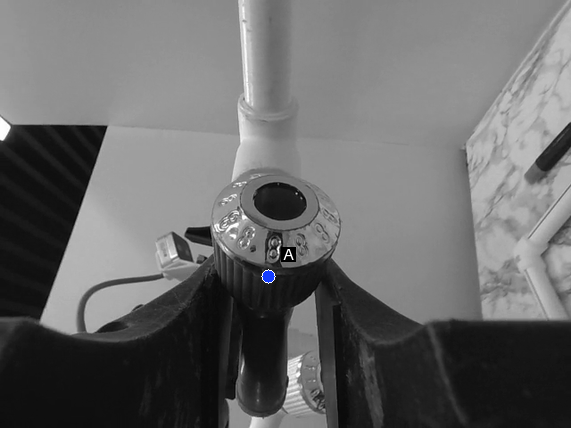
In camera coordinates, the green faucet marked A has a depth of nine centimetres.
